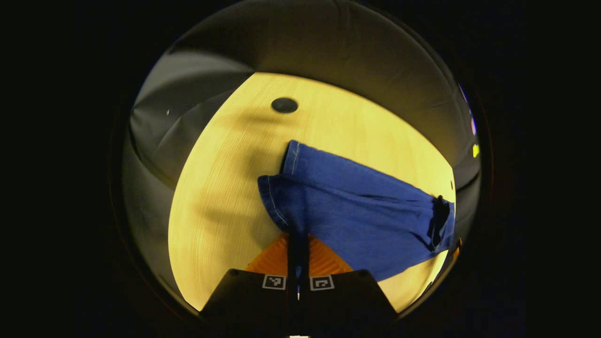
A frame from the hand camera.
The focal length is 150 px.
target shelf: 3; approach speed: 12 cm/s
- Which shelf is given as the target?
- The target shelf is 3.
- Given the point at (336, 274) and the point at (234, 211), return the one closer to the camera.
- The point at (336, 274)
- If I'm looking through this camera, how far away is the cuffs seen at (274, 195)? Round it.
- ~0.18 m
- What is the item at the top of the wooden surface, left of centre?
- A small dark round object
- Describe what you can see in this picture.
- A wide, circular view looks down on a pale wooden surface with a blue garment lying on it, its right side near the edge. A gripper with orange parts and two square printed markers reaches in from the bottom. The surroundings are dark.
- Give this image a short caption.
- Gripper at a blue garment on a wooden table
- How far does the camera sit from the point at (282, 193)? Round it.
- ~0.18 m
